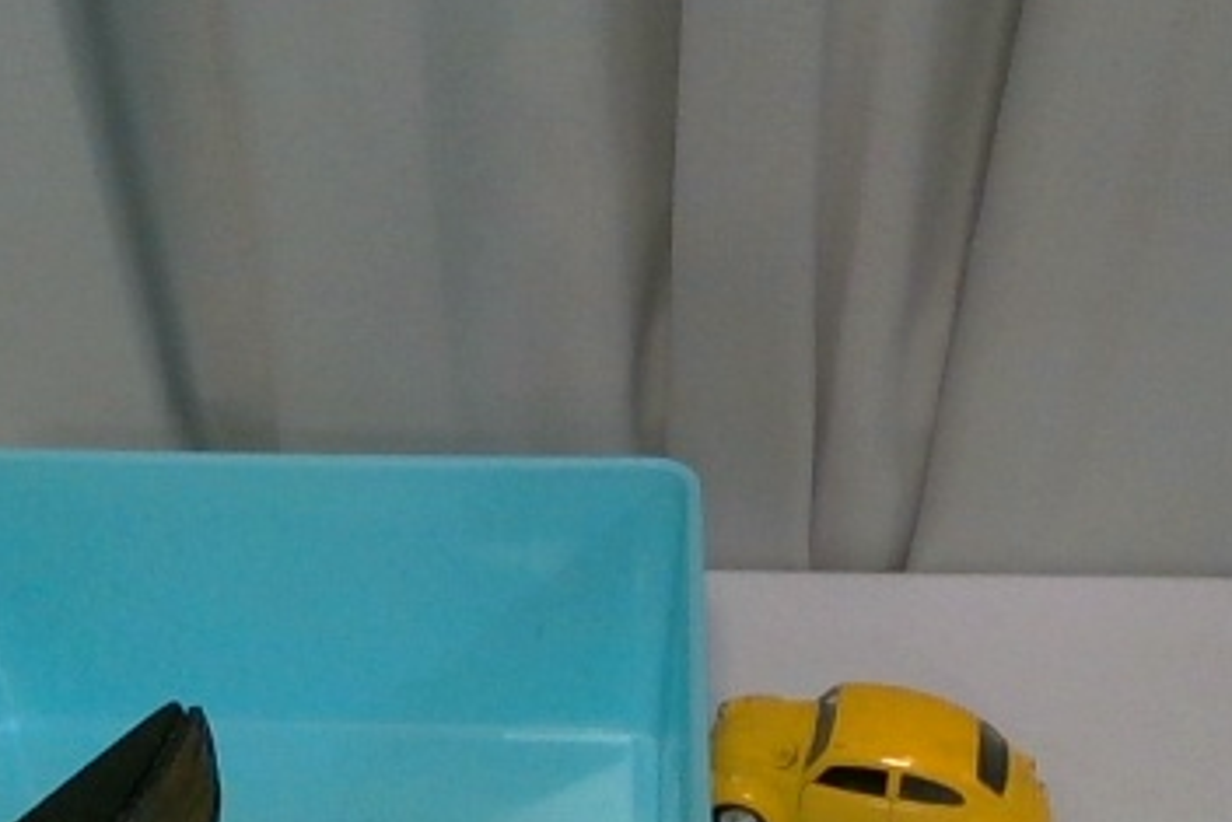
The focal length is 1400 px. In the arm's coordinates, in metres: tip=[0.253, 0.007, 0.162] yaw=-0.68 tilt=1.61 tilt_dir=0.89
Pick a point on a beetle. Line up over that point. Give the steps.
Beetle: pixel (883, 778)
Spot straight below the gripper: below the picture
Gap right in the picture ≈ 0.069 m
Gap up in the picture ≈ 0.226 m
Picture right, in the arm's axes = (cos(yaw), sin(yaw)) = (cos(-0.68), sin(-0.68)) = (0.778, -0.629)
Picture up, in the arm's axes = (-sin(yaw), cos(yaw)) = (0.629, 0.778)
Move = gap right × picture right + gap up × picture up = 0.069 × (0.778, -0.629) + 0.226 × (0.629, 0.778) = (0.196, 0.132) m
New position = tip + move = (0.253, 0.007) + (0.196, 0.132) = (0.449, 0.139) m
Length of the move = √(0.196² + 0.132²) = 0.236 m
Lined up already (within 0.02 m)? 0.236 ≥ 0.02, so no
